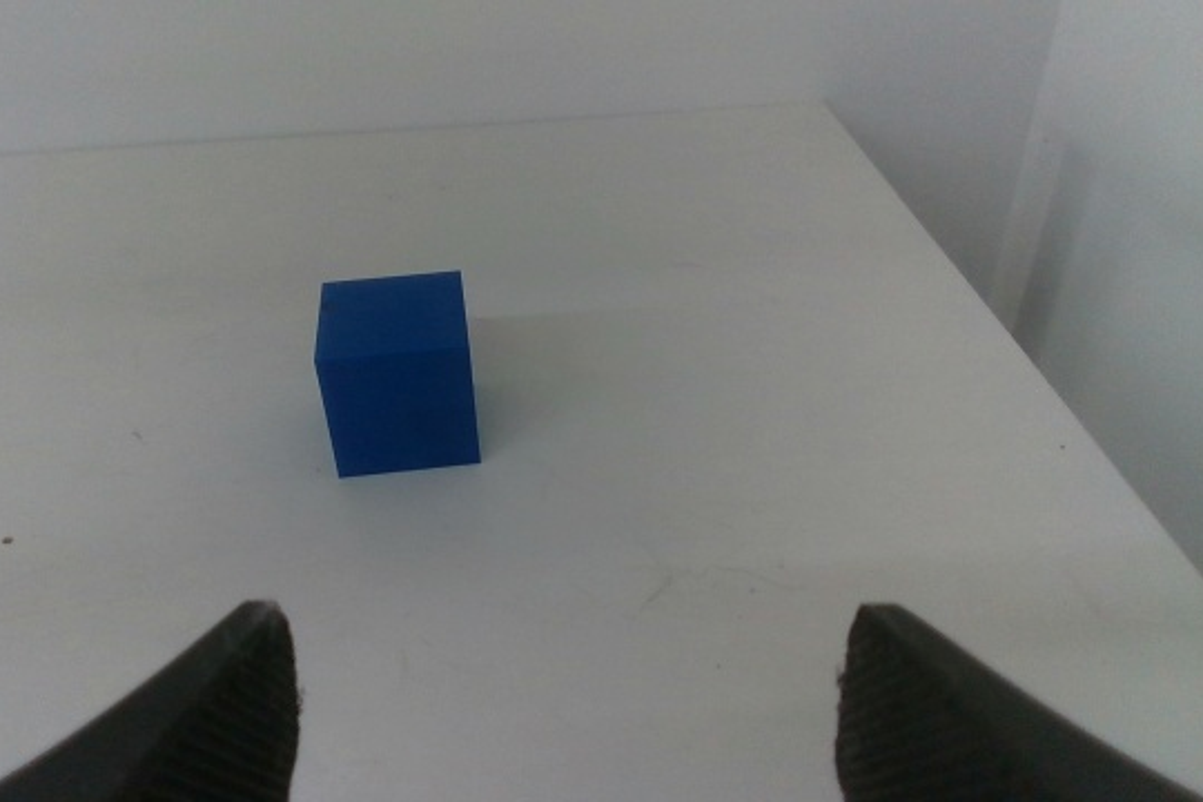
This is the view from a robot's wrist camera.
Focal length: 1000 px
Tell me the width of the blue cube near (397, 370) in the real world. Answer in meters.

approximately 0.050 m

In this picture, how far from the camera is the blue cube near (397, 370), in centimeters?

approximately 32.9 cm

